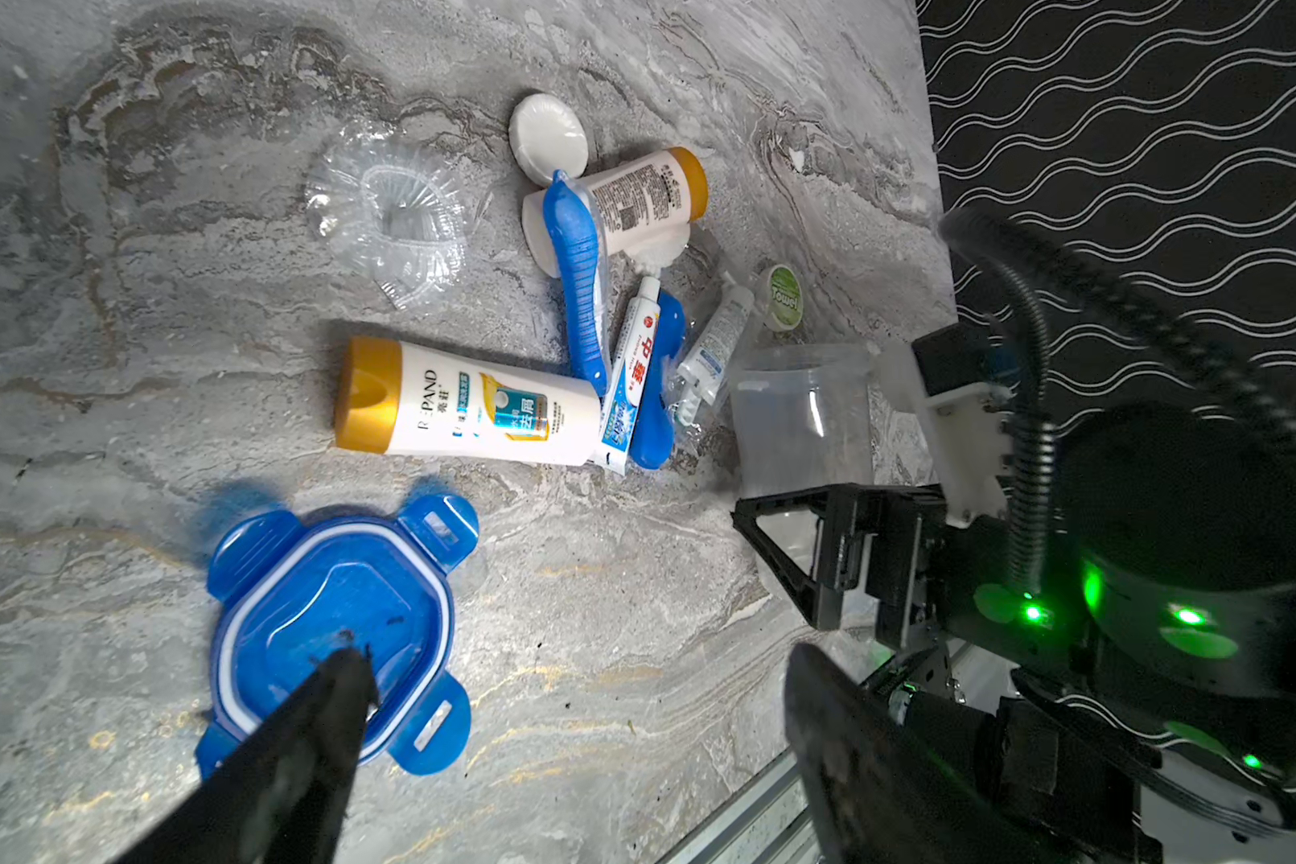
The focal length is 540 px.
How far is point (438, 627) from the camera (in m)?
0.225
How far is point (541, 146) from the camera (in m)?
0.281
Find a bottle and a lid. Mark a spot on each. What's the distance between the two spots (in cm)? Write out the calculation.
Bottle: at (421, 401), depth ≈ 21.5 cm
Lid: at (346, 586), depth ≈ 21.2 cm
Difference across the image ≈ 7.4 cm
Depth difference = 21.5 − 21.2 = 0.3 cm
Straight-line distance = √(difference across the image² + depth difference²) = √(7.4² + 0.3²) = 7.4 cm
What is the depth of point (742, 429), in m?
0.367
